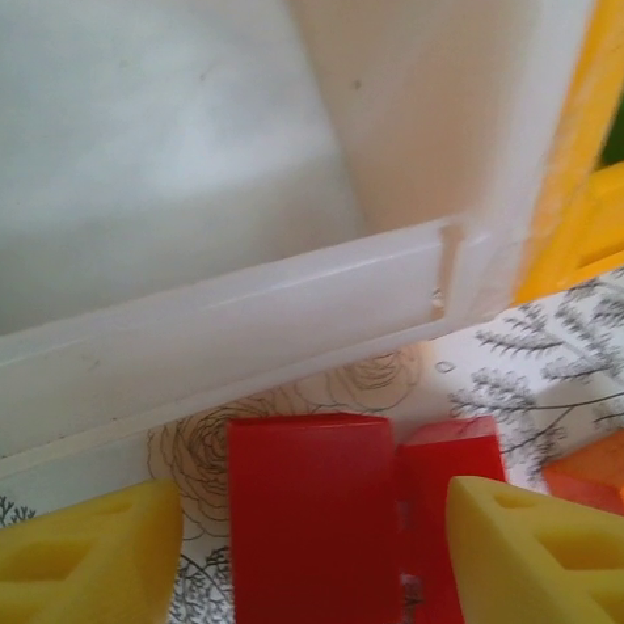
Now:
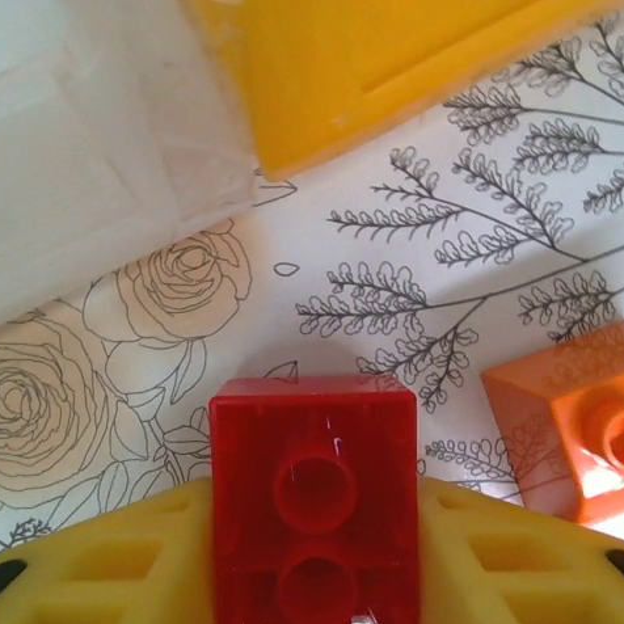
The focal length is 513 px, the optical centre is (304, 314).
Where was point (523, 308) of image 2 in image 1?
[596, 417]
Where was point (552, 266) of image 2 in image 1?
[614, 390]
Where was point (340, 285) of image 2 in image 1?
[479, 383]
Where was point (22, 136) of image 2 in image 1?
[408, 264]
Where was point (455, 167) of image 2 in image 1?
[556, 313]
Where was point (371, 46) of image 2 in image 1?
[587, 247]
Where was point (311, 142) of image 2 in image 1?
[537, 292]
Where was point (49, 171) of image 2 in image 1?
[409, 285]
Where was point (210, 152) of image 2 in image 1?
[495, 291]
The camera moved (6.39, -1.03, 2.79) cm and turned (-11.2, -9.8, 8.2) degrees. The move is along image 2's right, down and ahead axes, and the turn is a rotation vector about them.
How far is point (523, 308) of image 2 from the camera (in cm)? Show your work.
In image 1: (596, 417)
Lens distortion: small
With the camera's turn undone = (596, 417) rotated by (11.2, 9.8, -8.2) degrees = (727, 268)
Disparity in x = 727 − 523 = 204 px
Pixels from centre = 727 − 304 = 423 px
Depth = (focal length × move right − pixels from centre × move ahead) ÷ disparity = (513 × 6.39 − 423 × 2.79) ÷ 204 = (3278.07 − 1180.17) ÷ 204 = 2097.9 ÷ 204 = 10.3 cm
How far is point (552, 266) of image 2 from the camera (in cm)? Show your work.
In image 1: (614, 390)
Lens distortion: small
With the camera's turn undone = (614, 390) rotated by (11.2, 9.8, -8.2) degrees = (750, 235)
Disparity in x = 750 − 552 = 198 px
Pixels from centre = 750 − 304 = 446 px
Depth = (focal length × move right − pixels from centre × move ahead) ÷ disparity = (513 × 6.39 − 446 × 2.79) ÷ 198 = (3278.07 − 1244.34) ÷ 198 = 2033.73 ÷ 198 = 10.3 cm
